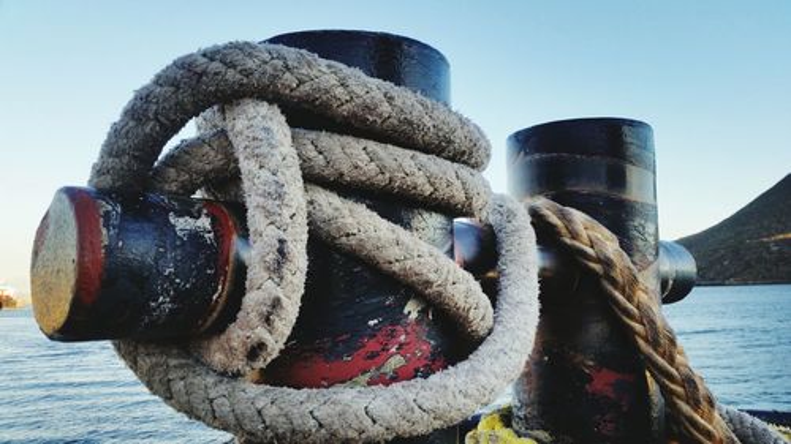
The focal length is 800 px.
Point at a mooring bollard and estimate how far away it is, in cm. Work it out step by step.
Pixel: (355, 297)
Endpoints: (37, 255), (687, 278)
Size in the image = √((687 - 37)² + (278 - 255)²) = 650 px
Actual size ≈ 71.2 cm
Distance = focal length · actual size / size in the image = 800 · 71.2 / 650 = 87.6 cm
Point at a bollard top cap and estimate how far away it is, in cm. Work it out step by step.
Pixel: (380, 57)
Endpoints: (266, 40), (450, 78)
Size in the image = √((450 - 266)² + (78 - 40)²) = 188 px
Actual size ≈ 22.1 cm
Distance = focal length · actual size / size in the image = 800 · 22.1 / 188 = 94.0 cm
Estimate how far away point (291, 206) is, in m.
0.784
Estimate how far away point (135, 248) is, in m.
0.744
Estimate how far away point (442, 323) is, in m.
0.945
